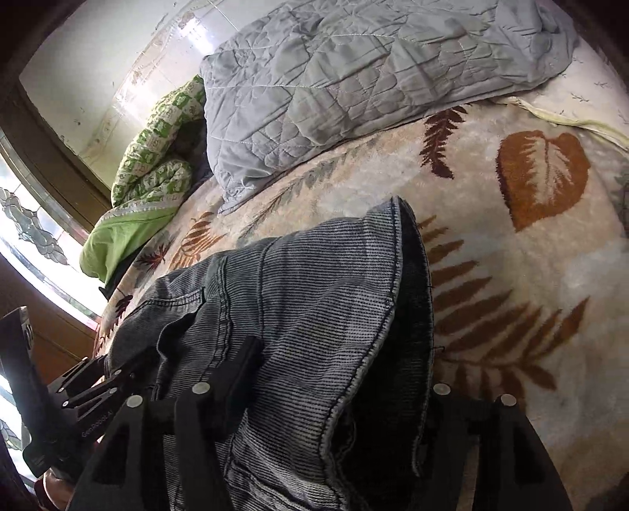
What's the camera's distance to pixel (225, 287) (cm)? The depth is 14.5 centimeters.
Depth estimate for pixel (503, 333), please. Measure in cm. Estimated at 9.6 centimeters.
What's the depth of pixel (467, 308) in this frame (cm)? Pixel (467, 308) sits about 11.7 centimeters away.
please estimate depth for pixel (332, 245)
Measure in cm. Roughly 11.6 centimeters.
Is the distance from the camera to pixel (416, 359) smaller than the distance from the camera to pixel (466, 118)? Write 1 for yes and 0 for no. 1
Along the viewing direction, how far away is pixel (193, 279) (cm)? Close to 17.7 centimeters.
